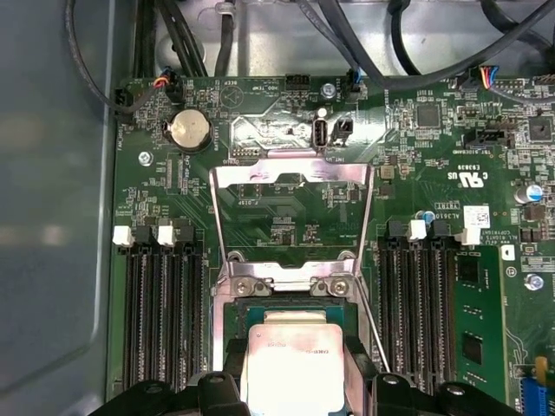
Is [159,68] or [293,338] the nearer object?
[293,338]

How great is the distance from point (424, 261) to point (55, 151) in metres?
0.169

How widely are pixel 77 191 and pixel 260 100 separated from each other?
9.8cm

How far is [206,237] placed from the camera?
173 millimetres

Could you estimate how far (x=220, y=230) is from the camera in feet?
0.548

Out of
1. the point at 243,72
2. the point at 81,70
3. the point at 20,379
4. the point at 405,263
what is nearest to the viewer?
the point at 20,379

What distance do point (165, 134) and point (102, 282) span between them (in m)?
0.078

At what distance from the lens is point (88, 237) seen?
0.157m

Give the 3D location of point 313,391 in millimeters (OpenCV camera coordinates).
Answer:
(16, 78, 149)

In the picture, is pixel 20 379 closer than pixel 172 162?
Yes

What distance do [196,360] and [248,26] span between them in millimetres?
184

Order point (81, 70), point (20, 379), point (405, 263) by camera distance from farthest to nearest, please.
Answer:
point (405, 263), point (81, 70), point (20, 379)

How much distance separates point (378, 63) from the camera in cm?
19.5

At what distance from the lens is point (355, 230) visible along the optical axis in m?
0.172

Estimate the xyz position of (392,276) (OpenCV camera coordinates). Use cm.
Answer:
(5.7, 3.1, 16.7)

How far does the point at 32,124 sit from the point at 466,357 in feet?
0.654

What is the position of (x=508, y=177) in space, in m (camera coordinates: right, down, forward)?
(0.119, -0.018, 0.174)

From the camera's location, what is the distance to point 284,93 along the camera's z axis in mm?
180

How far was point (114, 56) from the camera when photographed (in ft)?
0.584

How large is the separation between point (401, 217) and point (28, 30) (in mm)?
173

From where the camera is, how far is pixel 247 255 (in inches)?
6.76

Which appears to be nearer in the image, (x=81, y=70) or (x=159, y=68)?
(x=81, y=70)

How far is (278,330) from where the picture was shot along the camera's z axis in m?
0.152
